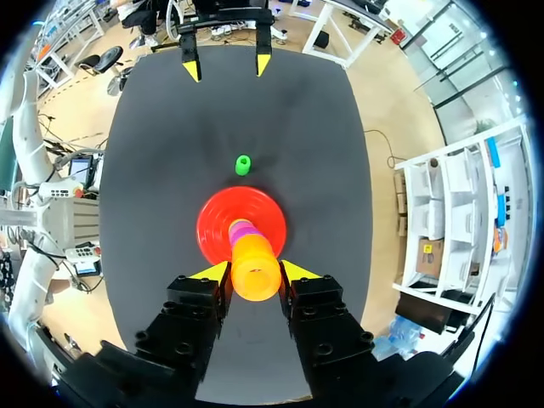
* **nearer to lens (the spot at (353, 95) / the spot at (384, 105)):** spot at (353, 95)
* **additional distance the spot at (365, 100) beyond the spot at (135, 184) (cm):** 101.9
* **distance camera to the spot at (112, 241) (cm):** 30.3
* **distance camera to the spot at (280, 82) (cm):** 39.2
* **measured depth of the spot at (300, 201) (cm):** 36.7
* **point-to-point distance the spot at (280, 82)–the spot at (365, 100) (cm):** 149.8
